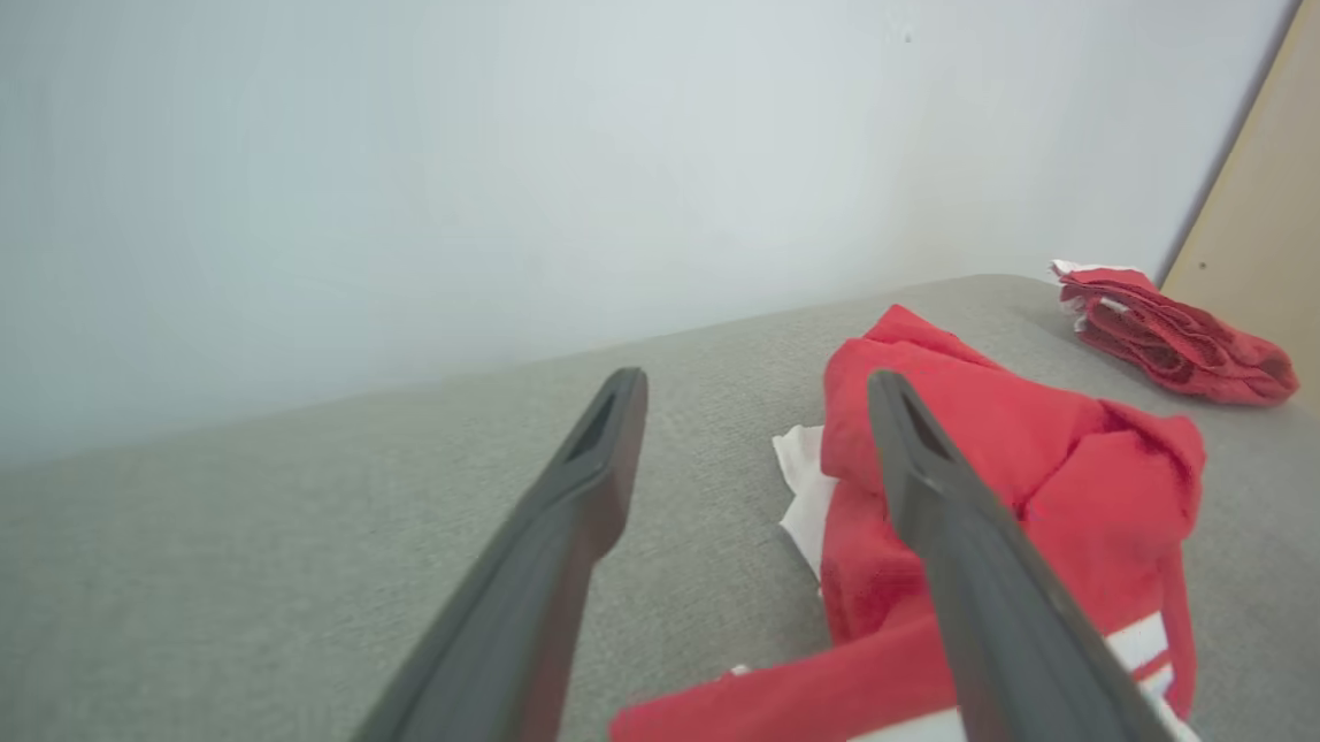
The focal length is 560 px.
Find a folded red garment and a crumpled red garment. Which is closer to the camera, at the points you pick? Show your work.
Folded red garment: pixel (1173, 328), depth ≈ 37.4 cm
Crumpled red garment: pixel (1035, 450), depth ≈ 16.0 cm
Compare the depths: 16.0 < 37.4
Closer to the camera: crumpled red garment
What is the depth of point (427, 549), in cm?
21.3
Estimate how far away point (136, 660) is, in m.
0.163
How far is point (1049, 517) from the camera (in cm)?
13.9
